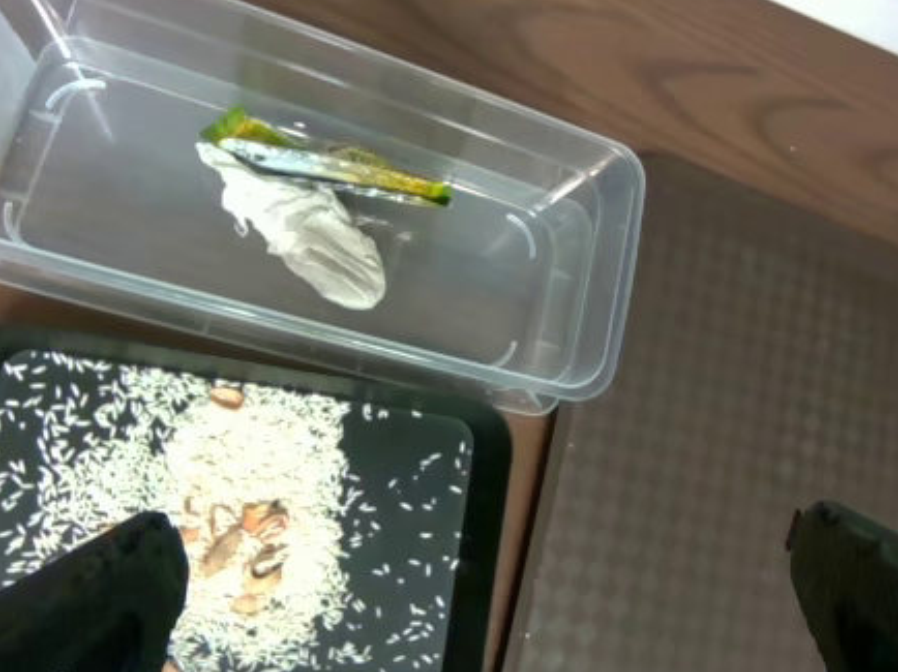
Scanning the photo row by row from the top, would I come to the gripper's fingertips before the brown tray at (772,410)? No.
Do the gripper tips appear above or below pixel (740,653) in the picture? The gripper tips appear above pixel (740,653) in the picture.
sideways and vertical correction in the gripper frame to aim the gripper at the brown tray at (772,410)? It's 20 cm right and 19 cm down.
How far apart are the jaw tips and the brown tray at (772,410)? Around 42 cm, I'd say.
